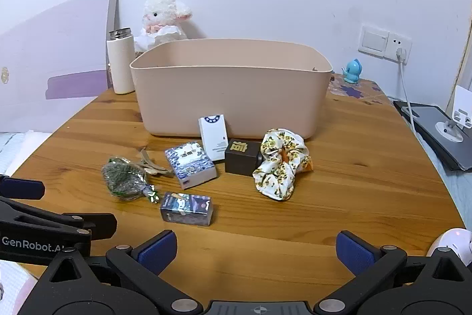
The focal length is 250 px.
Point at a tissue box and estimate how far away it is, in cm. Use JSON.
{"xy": [193, 168], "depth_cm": 29.3}
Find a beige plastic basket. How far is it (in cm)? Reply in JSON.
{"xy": [264, 85], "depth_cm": 30.9}
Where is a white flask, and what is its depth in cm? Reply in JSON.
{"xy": [121, 49], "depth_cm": 44.2}
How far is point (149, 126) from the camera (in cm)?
35.6
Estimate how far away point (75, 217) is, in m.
0.120
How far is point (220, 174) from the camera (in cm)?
32.1
